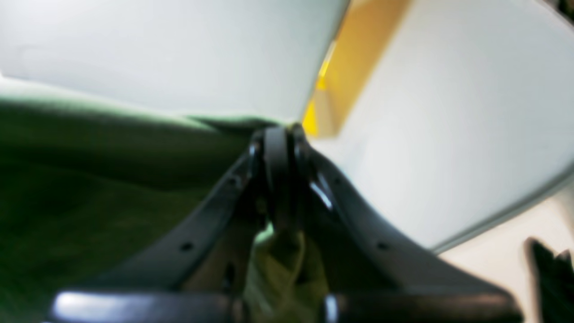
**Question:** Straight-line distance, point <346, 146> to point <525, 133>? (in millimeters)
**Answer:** 430

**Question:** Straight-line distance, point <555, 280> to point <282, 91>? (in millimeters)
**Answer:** 787

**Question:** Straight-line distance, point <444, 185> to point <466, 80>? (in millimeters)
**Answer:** 140

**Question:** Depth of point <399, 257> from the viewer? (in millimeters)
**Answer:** 54

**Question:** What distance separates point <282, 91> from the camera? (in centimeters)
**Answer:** 58.6

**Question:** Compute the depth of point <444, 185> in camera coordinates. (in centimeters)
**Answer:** 33.0

